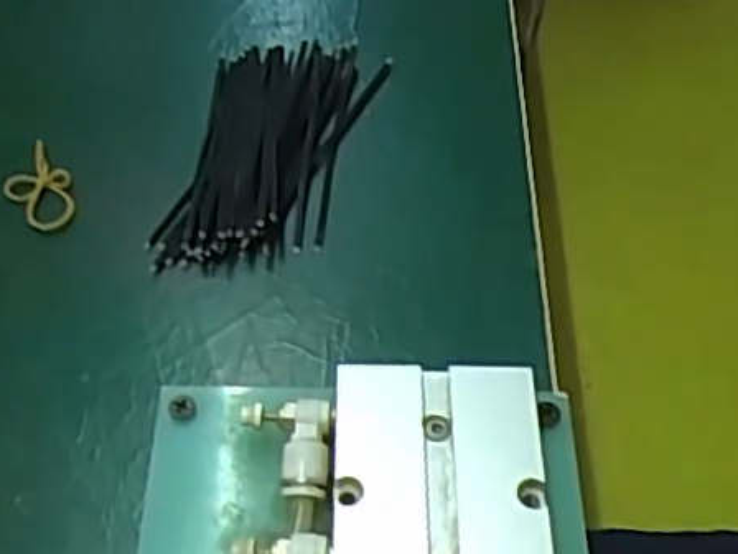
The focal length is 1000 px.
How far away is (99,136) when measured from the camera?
1.212 ft

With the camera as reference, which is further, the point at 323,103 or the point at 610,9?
the point at 610,9

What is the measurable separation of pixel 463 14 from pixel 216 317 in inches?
6.97

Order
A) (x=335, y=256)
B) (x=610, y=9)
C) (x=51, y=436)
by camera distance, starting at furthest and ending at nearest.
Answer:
1. (x=610, y=9)
2. (x=335, y=256)
3. (x=51, y=436)

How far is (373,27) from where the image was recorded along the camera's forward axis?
400mm

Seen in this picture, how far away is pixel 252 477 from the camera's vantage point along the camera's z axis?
0.913ft

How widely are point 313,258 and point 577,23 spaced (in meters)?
1.247

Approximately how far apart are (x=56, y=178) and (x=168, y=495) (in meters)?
0.136

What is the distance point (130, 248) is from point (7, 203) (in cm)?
5.0

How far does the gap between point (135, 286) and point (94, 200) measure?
0.042 m

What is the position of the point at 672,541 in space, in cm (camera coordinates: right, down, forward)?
(15.7, 13.7, 52.1)

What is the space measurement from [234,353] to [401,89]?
5.19 inches

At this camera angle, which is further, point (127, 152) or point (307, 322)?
point (127, 152)

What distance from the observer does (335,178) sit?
0.361m

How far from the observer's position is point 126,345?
0.322 m

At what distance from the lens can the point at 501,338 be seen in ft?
1.055

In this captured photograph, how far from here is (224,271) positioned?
336 mm

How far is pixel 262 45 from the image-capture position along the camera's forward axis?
1.298ft

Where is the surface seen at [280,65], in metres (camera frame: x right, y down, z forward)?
(-0.034, -0.082, 0.389)

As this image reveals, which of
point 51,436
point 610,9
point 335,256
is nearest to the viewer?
point 51,436

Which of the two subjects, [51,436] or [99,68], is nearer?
[51,436]

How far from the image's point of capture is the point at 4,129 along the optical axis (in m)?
0.375

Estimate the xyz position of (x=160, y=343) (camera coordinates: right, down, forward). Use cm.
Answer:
(-6.7, 2.2, 32.1)
